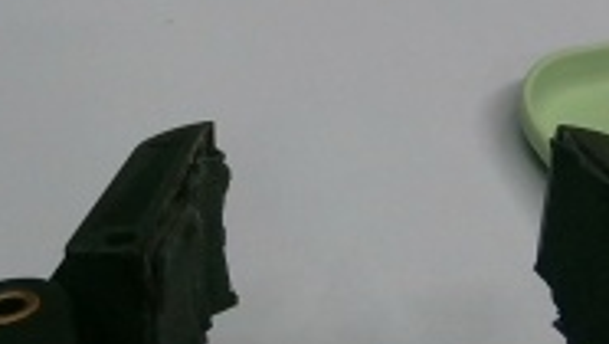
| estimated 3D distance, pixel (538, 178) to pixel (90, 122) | 14.5 centimetres |
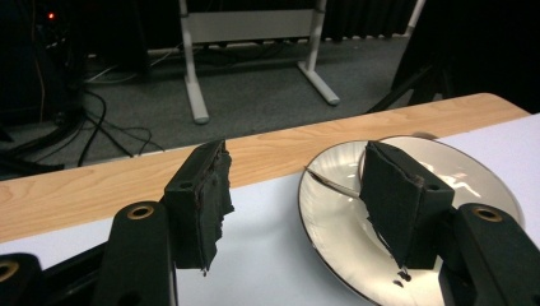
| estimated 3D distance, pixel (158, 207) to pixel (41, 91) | 134.6 centimetres |
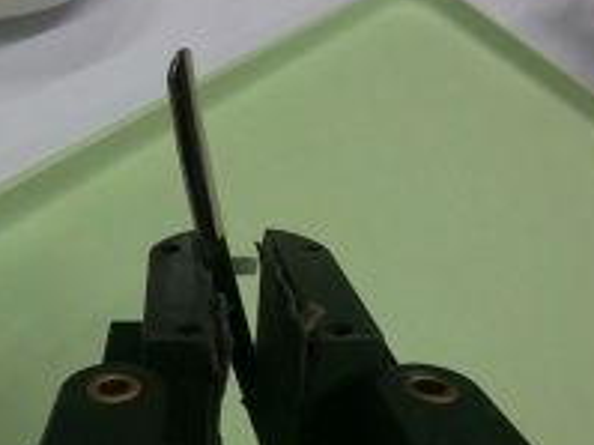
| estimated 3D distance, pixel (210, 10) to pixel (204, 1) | 0.7 centimetres |
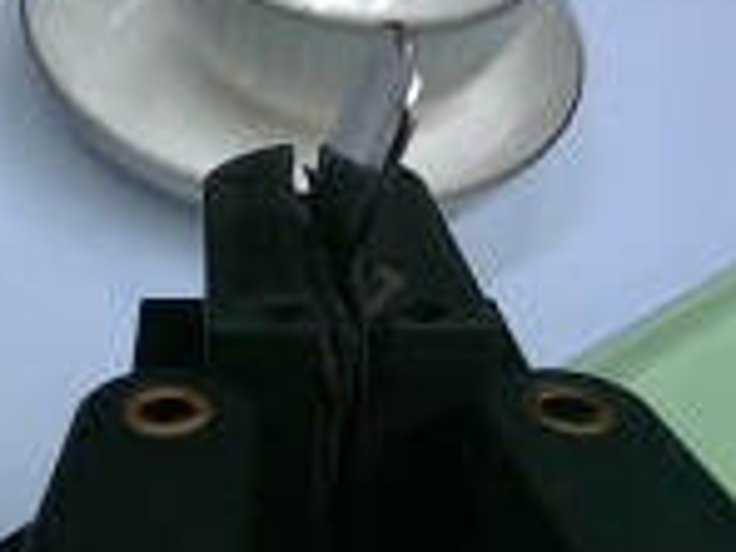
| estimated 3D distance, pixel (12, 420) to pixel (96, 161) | 9.5 centimetres |
